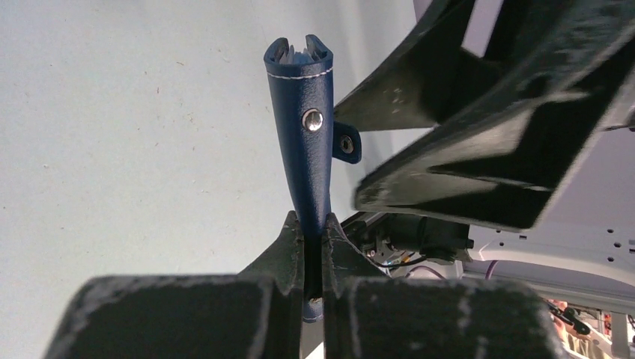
Input: closer to camera: the spot at x=590, y=157 or the spot at x=161, y=178?
Output: The spot at x=161, y=178.
Input: What is the direct line distance between the spot at x=334, y=197 and the spot at x=590, y=157, in m?
Output: 0.513 m.
Input: How far does the spot at x=210, y=152 lie from the point of view of this shot, in m?
Output: 0.339 m.
